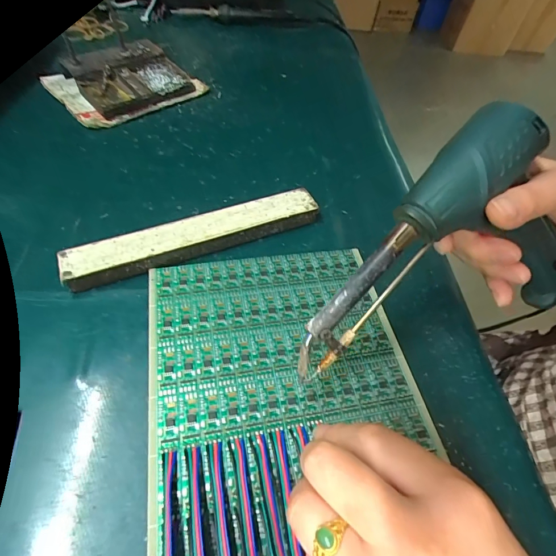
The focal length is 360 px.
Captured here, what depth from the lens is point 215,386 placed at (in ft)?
0.744

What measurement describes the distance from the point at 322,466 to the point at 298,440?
67mm

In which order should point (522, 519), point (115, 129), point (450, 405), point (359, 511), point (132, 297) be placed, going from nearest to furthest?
1. point (359, 511)
2. point (522, 519)
3. point (450, 405)
4. point (132, 297)
5. point (115, 129)

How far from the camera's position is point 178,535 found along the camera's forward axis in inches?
7.09

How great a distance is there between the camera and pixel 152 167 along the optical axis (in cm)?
34.9

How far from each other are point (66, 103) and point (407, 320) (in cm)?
41.2

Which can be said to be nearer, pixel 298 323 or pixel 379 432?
pixel 379 432

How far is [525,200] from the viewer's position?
19.7 cm

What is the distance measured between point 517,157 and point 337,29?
20.86 inches

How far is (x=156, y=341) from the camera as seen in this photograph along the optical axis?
0.241 metres

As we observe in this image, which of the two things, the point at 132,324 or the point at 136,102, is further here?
the point at 136,102

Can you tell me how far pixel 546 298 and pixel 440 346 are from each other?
0.083 metres

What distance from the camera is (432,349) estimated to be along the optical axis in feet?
0.827

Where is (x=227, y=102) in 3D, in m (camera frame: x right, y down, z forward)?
(-0.059, -0.204, 0.423)

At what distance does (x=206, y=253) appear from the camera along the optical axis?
0.289 metres

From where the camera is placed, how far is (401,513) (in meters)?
0.127

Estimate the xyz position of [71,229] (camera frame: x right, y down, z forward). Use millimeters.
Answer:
(-168, -40, 297)

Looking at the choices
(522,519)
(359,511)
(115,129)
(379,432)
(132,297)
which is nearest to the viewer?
(359,511)

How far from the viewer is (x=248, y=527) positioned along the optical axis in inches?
7.26

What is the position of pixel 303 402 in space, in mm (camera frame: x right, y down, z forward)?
(16, 77, 224)

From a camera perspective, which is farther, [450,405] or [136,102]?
[136,102]

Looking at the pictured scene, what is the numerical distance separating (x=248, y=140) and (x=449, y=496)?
14.02 inches

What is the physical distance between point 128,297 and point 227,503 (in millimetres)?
148
